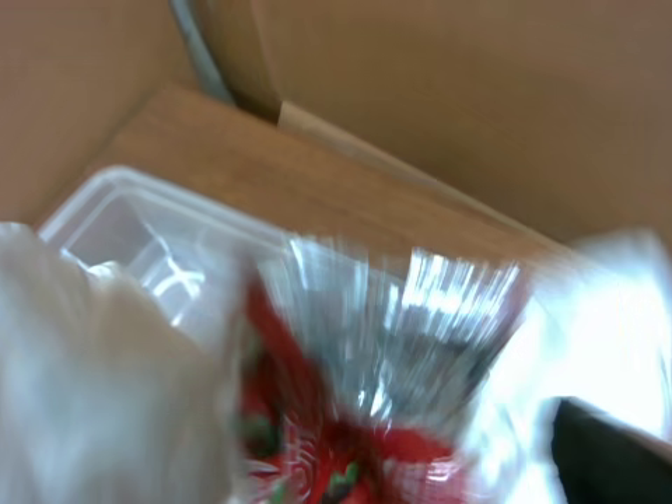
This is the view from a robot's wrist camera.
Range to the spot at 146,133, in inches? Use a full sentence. In camera coordinates, the spot at 146,133 has a depth of 17.3 in.
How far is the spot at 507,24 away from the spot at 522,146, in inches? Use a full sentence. The spot at 522,146 lies at a distance from the spot at 507,24 of about 3.4 in.
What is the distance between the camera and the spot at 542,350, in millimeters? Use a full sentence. Looking through the camera, the spot at 542,350 is about 330 mm away.
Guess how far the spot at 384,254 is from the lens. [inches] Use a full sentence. Relative to the camera, the spot at 384,254 sits at a depth of 14.7 in.
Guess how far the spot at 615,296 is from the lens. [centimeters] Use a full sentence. The camera is separated from the spot at 615,296 by 34.5 cm.
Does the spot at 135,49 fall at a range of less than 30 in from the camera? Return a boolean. True
